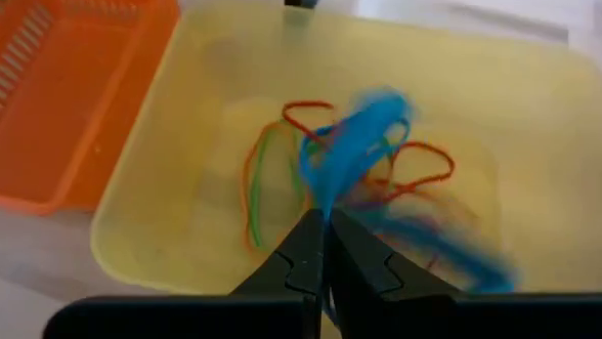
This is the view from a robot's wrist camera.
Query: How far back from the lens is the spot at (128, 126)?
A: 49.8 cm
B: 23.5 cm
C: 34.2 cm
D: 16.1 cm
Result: D: 16.1 cm
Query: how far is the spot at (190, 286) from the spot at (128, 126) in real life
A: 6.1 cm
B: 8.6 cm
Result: B: 8.6 cm
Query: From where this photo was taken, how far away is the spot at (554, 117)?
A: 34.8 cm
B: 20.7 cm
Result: B: 20.7 cm
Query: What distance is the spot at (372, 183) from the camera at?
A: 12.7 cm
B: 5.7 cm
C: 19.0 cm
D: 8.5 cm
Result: C: 19.0 cm
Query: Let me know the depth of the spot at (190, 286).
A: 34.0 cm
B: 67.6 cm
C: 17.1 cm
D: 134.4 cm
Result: C: 17.1 cm
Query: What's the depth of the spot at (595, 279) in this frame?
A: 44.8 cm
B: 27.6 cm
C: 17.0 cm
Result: C: 17.0 cm
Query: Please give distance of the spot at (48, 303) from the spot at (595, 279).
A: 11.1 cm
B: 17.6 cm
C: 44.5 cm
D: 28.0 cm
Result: D: 28.0 cm
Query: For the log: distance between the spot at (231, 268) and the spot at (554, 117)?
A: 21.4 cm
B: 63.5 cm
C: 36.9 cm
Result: A: 21.4 cm
